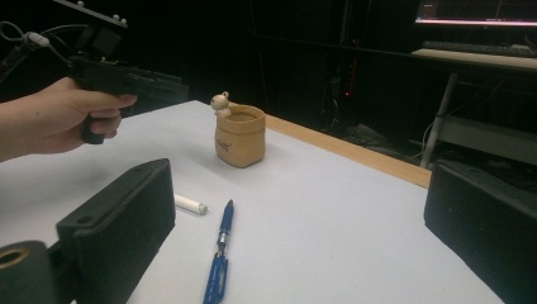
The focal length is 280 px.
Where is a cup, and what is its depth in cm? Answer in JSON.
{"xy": [238, 136], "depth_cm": 40.3}
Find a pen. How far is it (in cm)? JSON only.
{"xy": [218, 252], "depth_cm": 27.0}
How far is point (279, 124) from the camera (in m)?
0.64
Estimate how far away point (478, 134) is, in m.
1.41
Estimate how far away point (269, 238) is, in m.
0.30
